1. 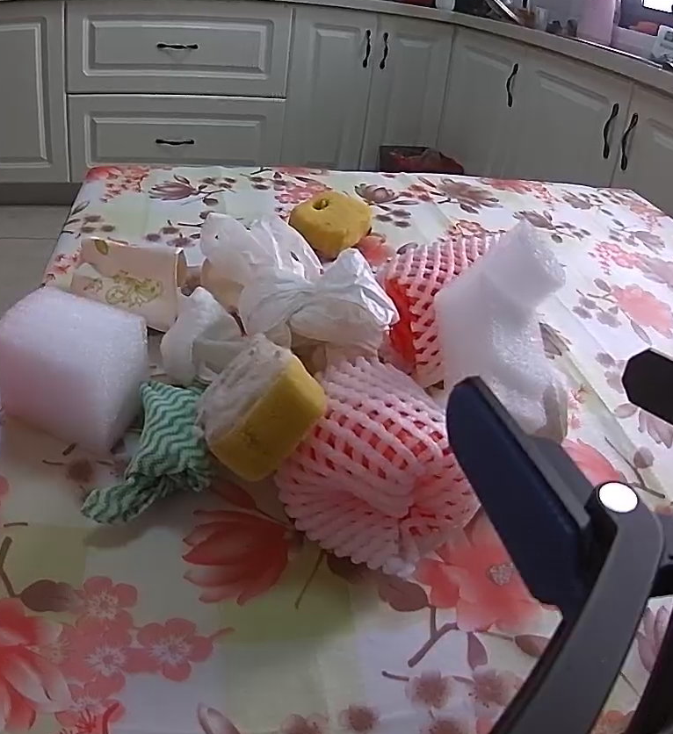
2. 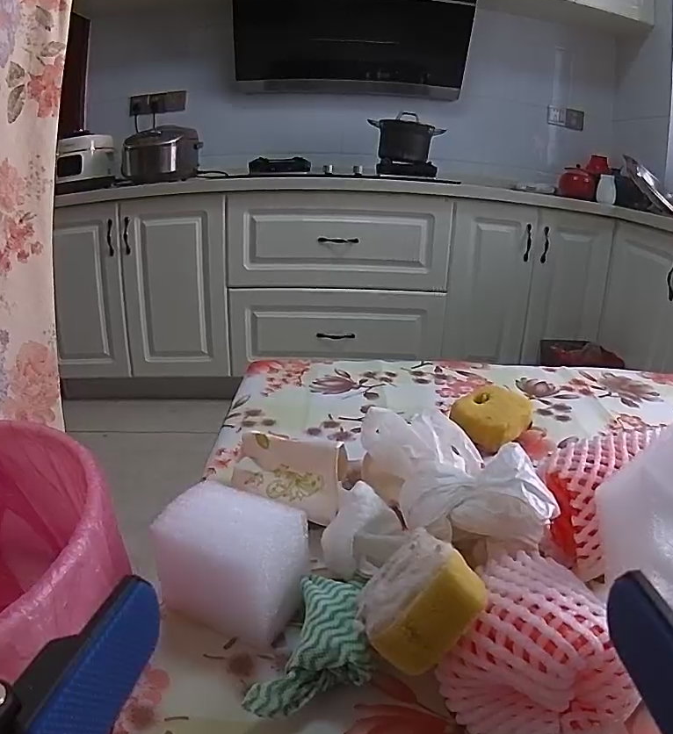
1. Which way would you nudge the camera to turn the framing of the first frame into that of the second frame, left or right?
left
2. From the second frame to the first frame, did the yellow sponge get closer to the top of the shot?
yes
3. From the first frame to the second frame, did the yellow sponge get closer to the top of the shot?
no
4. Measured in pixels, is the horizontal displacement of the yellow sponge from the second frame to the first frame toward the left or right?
left
